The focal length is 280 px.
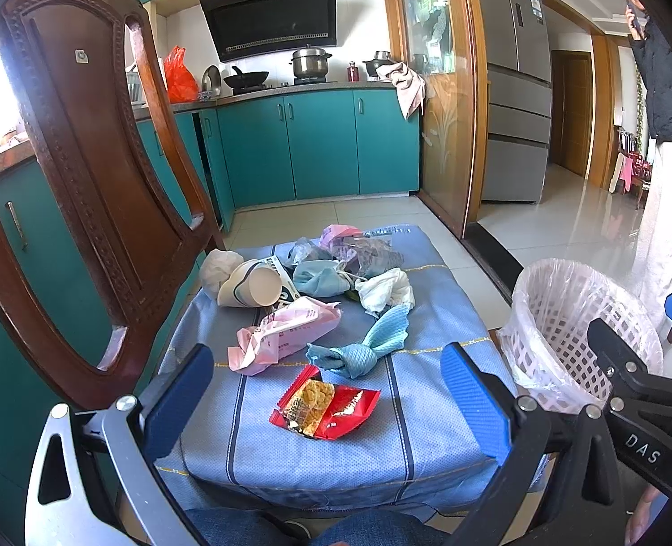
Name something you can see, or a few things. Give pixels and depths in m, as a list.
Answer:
- red snack wrapper (326, 408): 0.229 m
- blue-covered worktop (427, 428): 0.218 m

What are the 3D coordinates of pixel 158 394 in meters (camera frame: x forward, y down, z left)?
(0.069, 0.039, 0.056)

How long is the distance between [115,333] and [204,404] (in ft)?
0.41

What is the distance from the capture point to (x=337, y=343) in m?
0.32

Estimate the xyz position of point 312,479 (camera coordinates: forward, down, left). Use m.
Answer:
(0.192, 0.182, 0.019)

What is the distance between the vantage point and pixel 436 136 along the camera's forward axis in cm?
139.4

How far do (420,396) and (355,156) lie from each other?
162.3 cm

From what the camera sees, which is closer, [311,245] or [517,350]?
[517,350]

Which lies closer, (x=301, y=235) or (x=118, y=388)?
(x=118, y=388)

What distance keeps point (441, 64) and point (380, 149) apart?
2.256 ft

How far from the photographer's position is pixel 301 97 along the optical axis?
1.37m

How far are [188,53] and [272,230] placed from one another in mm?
1672

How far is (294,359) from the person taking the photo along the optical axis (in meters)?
0.30

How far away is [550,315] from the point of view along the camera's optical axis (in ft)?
1.16

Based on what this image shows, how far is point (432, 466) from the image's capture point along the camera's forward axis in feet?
0.63

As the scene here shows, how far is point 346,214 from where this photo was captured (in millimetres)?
1630

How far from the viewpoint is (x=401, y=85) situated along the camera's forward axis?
132.6 centimetres

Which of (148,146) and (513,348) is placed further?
(148,146)
